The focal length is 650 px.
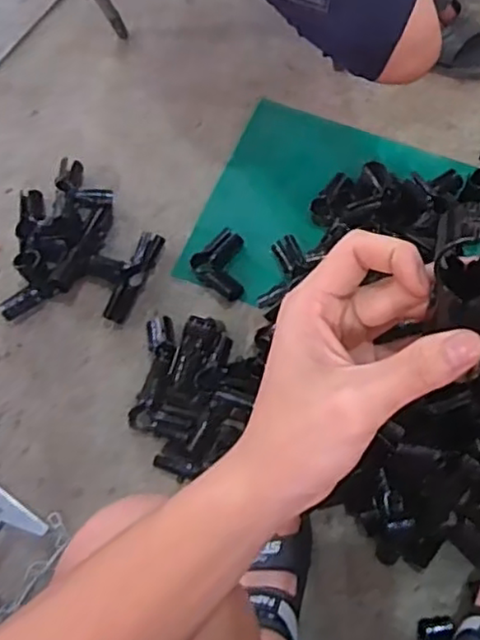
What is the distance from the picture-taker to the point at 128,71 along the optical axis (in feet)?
3.467

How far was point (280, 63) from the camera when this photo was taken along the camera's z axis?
101.5 cm

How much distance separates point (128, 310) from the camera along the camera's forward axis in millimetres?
937

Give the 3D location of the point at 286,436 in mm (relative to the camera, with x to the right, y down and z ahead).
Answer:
(24, 50, 305)

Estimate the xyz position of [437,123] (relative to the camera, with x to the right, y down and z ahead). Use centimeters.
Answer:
(30.9, -31.0, 94.8)

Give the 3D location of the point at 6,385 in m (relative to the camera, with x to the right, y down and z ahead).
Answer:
(-0.296, 0.073, 0.946)

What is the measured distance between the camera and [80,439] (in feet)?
2.993

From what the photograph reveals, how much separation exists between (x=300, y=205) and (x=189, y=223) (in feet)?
0.545

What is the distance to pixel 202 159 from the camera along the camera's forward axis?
98.9 centimetres

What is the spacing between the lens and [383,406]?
11.32 inches

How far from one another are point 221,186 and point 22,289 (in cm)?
30.8

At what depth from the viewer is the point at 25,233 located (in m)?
0.955

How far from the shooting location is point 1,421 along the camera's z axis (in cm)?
92.9

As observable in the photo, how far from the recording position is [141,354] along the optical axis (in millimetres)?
926

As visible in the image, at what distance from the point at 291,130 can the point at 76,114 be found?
1.134 feet
